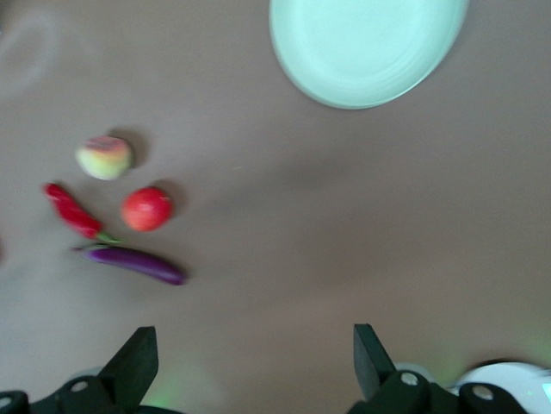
narrower than 0.04 metres, the apple? Write 1 for yes and 0 for no.
=> 0
how far apart the green plate located at (366, 47) and the apple located at (147, 210)
In meters, please.
=> Roughly 0.415 metres
Checking: how far is the green plate from my camera right now (meters)?
=> Roughly 0.431 metres
